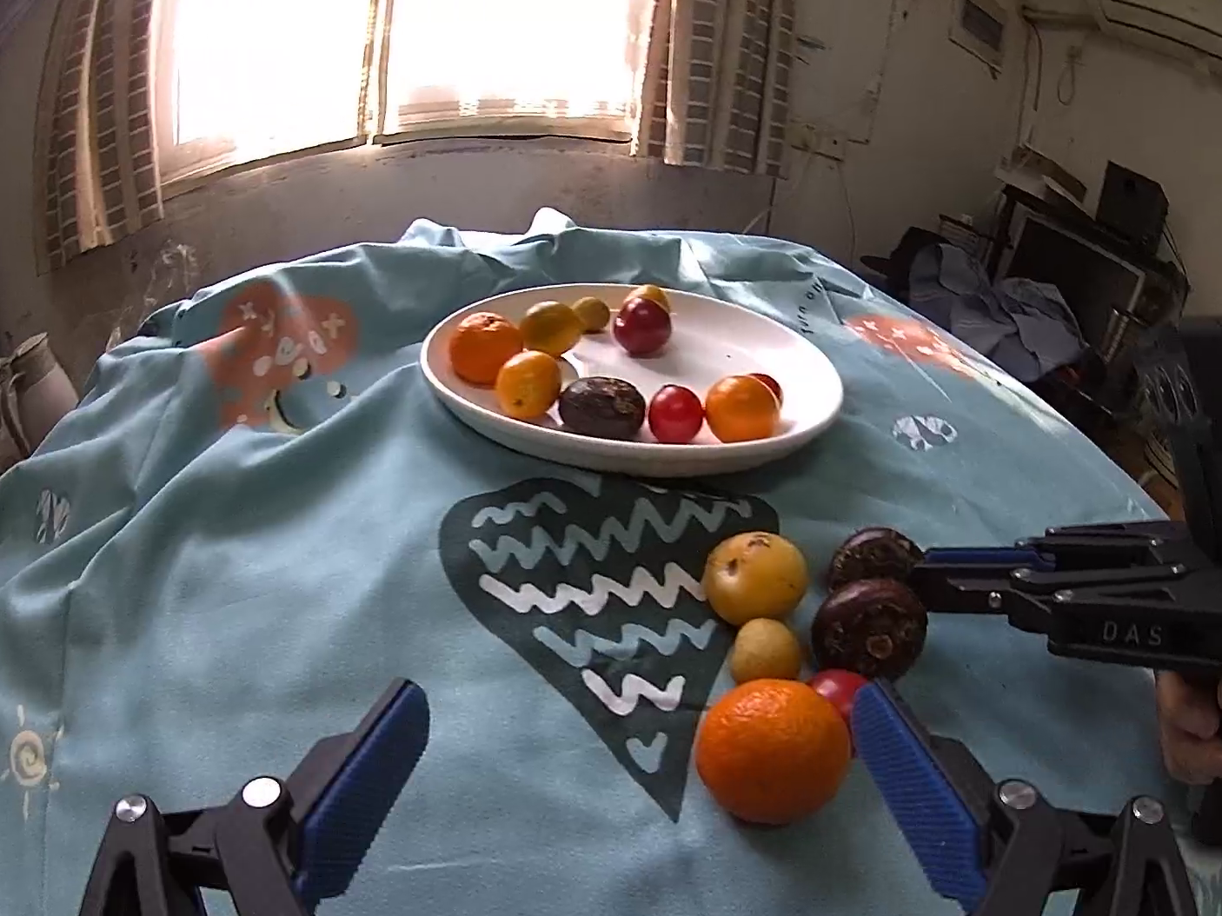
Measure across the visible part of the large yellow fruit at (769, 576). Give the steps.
True span ≈ 4.0 cm
Edge pixels: (702, 584), (808, 573)
Apparent span = √((808 - 702)² + (584 - 573)²) = 107 px
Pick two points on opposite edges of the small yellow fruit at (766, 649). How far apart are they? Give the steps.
True span ≈ 2.5 cm
Edge pixels: (729, 653), (801, 646)
Apparent span = √((801 - 729)² + (653 - 646)²) = 72 px
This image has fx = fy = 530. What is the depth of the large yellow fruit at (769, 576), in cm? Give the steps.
Distance = focal length × true span / apparent span = 530 × 4.0 / 107 = 19.8 cm
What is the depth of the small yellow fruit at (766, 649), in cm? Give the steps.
Distance = focal length × true span / apparent span = 530 × 2.5 / 72 = 18.4 cm
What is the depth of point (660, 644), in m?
0.192
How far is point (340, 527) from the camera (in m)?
0.209
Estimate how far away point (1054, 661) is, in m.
0.190
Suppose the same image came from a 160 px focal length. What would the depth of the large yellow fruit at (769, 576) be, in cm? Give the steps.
Distance = focal length × true span / apparent span = 160 × 4.0 / 107 = 6.0 cm
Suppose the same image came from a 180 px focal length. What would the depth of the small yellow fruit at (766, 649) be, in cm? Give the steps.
Distance = focal length × true span / apparent span = 180 × 2.5 / 72 = 6.2 cm
